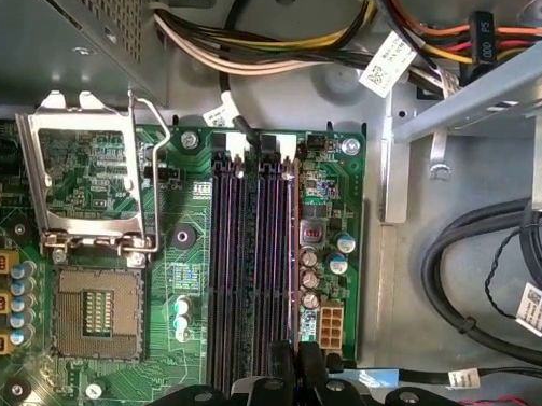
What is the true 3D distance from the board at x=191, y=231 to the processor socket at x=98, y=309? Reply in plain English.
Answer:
About 5.6 cm apart.
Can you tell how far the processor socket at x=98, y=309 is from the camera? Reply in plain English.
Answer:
Its depth is about 19.1 cm.
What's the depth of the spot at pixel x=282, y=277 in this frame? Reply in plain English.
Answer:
The depth is 18.6 cm.
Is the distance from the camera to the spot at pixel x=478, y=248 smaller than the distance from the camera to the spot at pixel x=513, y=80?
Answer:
no
